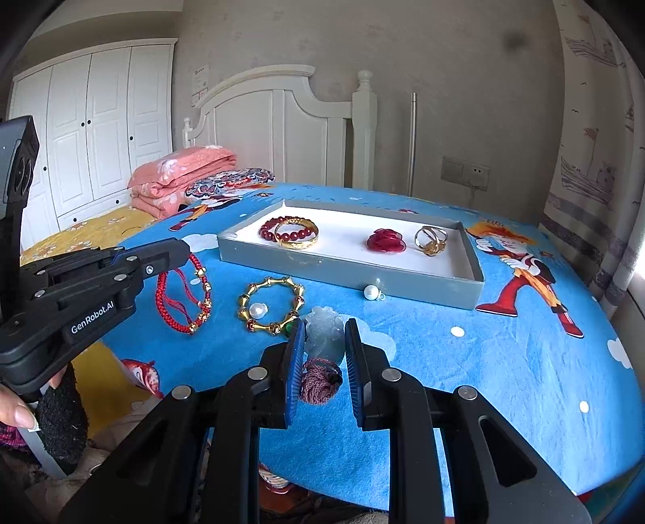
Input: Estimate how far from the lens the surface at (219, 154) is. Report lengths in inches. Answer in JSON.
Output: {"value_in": 46.7}
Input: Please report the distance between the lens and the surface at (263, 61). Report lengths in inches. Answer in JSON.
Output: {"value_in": 37.9}
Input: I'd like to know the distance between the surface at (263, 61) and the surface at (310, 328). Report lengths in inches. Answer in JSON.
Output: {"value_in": 56.6}
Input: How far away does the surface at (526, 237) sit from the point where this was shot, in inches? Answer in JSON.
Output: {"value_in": 15.1}
